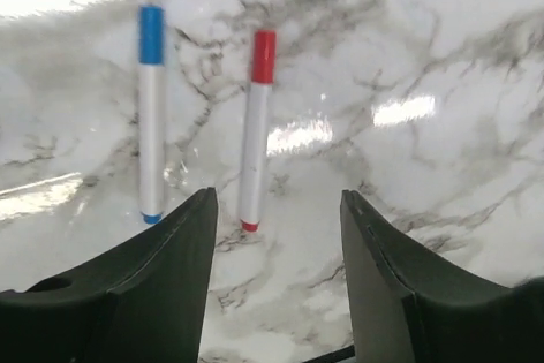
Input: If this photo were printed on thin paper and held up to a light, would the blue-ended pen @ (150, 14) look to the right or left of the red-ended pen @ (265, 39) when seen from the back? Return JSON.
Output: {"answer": "right"}
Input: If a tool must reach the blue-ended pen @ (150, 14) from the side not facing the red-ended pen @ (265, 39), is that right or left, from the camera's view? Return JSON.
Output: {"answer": "left"}
